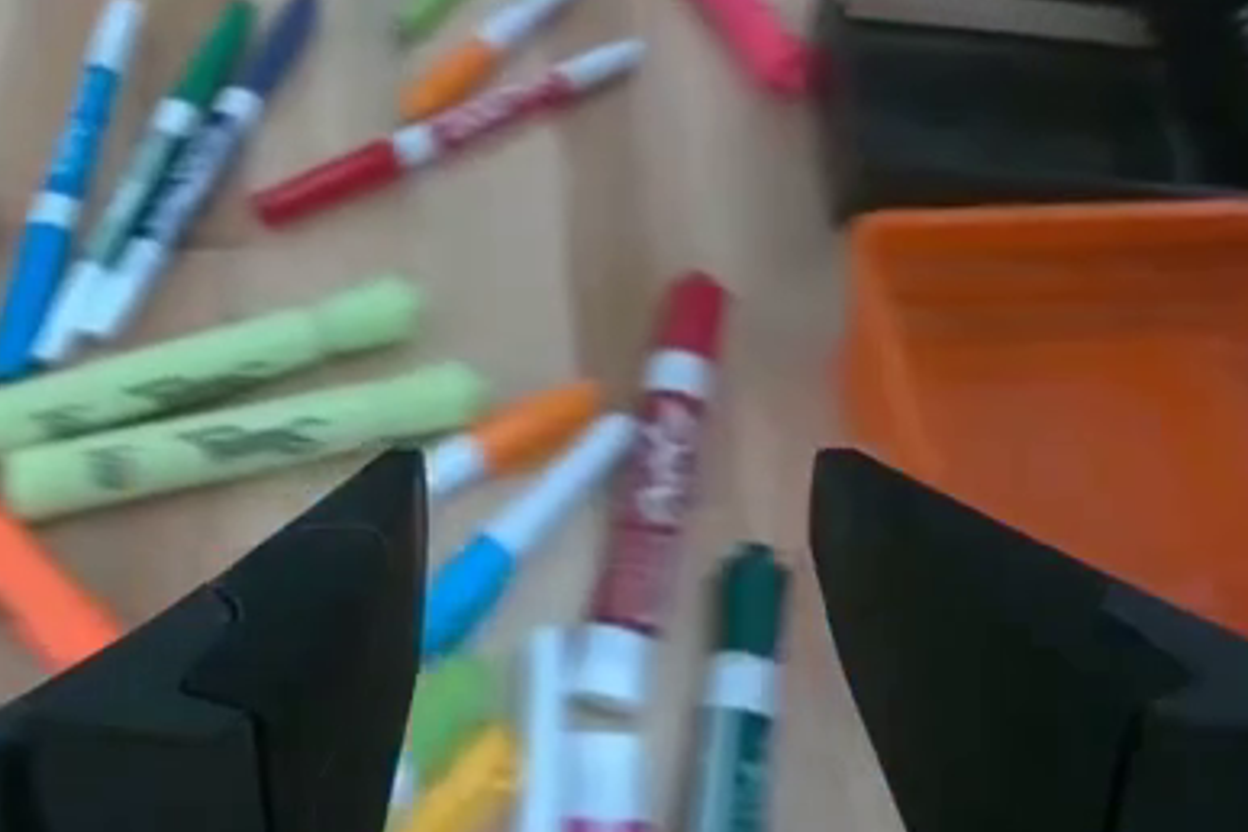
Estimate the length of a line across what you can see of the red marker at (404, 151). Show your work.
Actual size ≈ 13.6 cm
Edge pixels: (258, 215), (642, 48)
Size in the image = √((642 - 258)² + (215 - 48)²) = 419 px
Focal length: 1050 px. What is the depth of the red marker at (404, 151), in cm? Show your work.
Distance from the camera = focal length · actual size / size in the image = 1050 · 13.6 / 419 = 34.1 cm
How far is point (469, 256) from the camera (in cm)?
31.0
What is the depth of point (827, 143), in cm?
32.8
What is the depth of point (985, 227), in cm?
26.5
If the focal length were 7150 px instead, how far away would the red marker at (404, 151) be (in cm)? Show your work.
Distance from the camera = focal length · actual size / size in the image = 7150 · 13.6 / 419 = 232.1 cm
